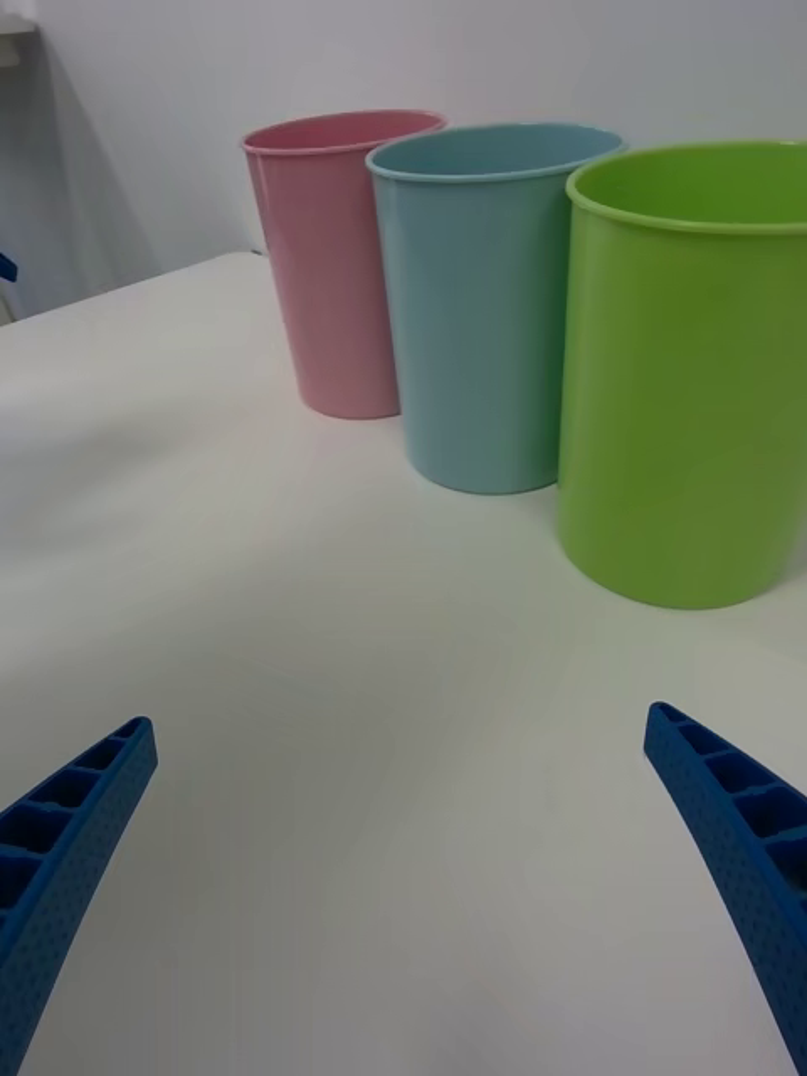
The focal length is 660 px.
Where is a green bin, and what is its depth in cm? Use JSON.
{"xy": [685, 421], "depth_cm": 32.1}
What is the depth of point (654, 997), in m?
0.25
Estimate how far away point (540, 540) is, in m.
0.46
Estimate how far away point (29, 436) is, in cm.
63.6
